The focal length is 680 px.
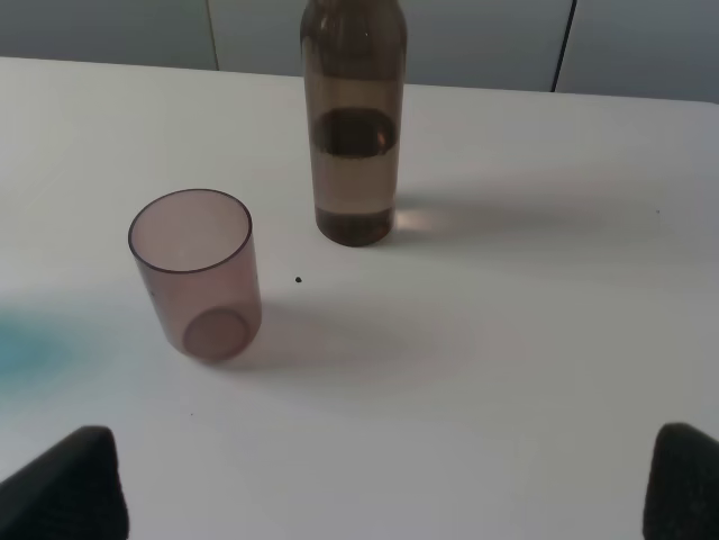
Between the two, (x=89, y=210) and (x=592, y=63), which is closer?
(x=89, y=210)

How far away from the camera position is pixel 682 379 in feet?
1.439

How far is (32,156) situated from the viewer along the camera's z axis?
577 mm

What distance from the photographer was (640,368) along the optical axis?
1.453 feet

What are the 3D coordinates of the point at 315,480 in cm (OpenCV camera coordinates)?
(-2.6, 11.6, 38.3)

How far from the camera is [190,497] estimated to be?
1.227 feet

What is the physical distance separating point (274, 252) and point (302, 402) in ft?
0.436

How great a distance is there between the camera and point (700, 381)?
438 millimetres

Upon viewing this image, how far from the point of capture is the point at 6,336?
447 mm

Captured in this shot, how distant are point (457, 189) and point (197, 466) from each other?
11.99 inches

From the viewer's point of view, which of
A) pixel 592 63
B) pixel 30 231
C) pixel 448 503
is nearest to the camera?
pixel 448 503

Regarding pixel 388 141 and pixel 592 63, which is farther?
pixel 592 63

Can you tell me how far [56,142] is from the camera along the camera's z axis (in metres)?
0.592

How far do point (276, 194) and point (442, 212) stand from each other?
13.4 cm

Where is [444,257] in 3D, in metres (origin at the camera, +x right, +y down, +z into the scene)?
(0.061, -0.011, 0.509)

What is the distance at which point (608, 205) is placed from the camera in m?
0.557

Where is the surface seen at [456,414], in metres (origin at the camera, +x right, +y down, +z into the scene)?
(0.057, 0.086, 0.414)

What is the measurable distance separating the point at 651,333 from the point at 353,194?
0.729ft

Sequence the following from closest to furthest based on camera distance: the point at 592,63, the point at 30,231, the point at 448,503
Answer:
the point at 448,503 → the point at 30,231 → the point at 592,63

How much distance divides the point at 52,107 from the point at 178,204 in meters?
0.301

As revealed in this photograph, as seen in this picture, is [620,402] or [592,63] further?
[592,63]

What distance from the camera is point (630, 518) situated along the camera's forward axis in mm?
373

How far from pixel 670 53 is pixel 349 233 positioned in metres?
0.446
